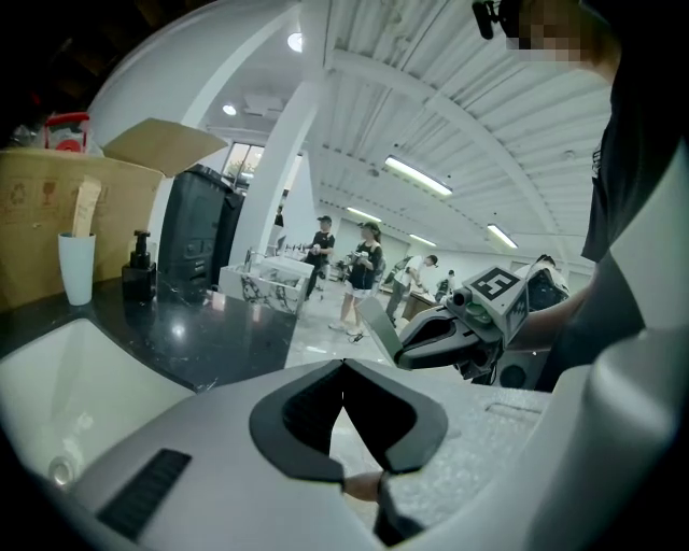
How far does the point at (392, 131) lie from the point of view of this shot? 1.700 m.
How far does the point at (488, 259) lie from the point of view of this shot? 3.557 m.
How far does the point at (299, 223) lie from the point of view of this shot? 4.635 m.
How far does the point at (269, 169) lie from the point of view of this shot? 1.115 m.
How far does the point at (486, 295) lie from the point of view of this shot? 0.168 m.
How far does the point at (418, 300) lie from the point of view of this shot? 3.152 m.
